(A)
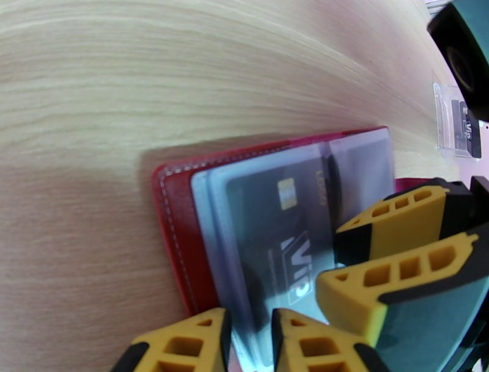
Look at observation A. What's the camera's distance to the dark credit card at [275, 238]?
9.6 centimetres
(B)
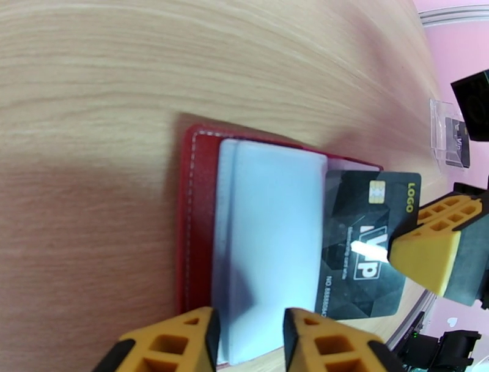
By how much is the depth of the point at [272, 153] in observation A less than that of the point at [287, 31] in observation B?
2.3 centimetres
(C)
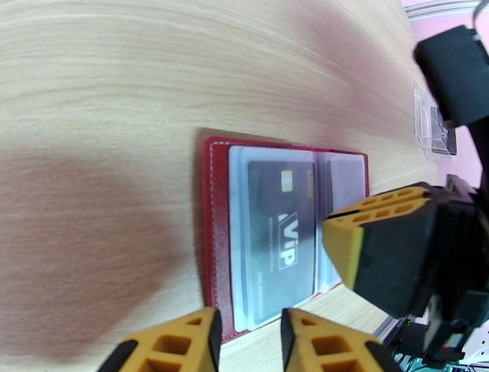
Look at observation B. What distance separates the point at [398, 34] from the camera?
24.8 centimetres
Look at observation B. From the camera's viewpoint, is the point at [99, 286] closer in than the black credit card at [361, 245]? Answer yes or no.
yes
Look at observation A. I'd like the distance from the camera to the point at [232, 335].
9.1 centimetres
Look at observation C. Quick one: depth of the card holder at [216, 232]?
11.5 centimetres
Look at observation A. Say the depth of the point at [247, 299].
9.1 centimetres
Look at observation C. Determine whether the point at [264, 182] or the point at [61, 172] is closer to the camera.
the point at [61, 172]
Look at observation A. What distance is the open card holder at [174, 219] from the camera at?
8.0 centimetres
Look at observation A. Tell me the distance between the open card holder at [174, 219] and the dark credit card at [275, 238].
3.9 centimetres
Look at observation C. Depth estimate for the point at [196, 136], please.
11.5 centimetres
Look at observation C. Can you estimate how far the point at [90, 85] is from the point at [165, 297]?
9.8 centimetres
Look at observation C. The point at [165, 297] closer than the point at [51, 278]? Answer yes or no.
no
